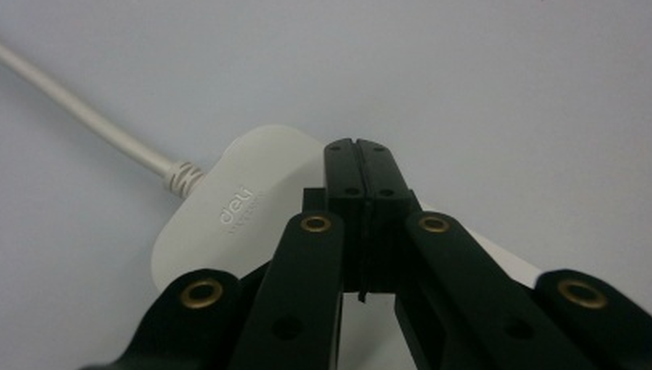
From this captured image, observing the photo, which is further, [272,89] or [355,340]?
[272,89]

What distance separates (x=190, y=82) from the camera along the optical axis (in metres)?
0.167

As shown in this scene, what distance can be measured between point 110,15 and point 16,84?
5.6cm

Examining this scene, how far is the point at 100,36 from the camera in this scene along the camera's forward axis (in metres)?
0.177

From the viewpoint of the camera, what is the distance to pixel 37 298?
127 mm

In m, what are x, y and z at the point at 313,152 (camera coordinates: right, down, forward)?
(-0.004, -0.011, 0.120)

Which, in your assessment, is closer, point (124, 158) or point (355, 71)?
point (124, 158)

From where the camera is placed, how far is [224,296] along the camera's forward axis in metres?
0.061

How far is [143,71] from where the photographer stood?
0.554ft

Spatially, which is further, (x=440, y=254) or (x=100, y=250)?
(x=100, y=250)

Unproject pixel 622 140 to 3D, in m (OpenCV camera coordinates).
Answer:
(0.140, -0.021, 0.162)

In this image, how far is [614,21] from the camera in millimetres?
192

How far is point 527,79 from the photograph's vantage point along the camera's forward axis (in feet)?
0.572

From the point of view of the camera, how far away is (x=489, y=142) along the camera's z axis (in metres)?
0.159

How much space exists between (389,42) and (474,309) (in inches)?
6.21

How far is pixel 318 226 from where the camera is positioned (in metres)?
0.080

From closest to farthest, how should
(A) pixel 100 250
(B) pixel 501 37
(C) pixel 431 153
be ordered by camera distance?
(A) pixel 100 250, (C) pixel 431 153, (B) pixel 501 37

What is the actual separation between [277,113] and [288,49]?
39 millimetres

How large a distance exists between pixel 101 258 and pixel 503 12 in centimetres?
23.0

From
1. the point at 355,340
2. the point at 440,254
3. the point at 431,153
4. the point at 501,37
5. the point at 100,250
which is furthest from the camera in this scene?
the point at 501,37

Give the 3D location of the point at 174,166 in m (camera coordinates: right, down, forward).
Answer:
(-0.054, -0.007, 0.125)

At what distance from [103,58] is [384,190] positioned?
0.532 feet

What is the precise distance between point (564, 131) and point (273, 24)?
0.153 meters
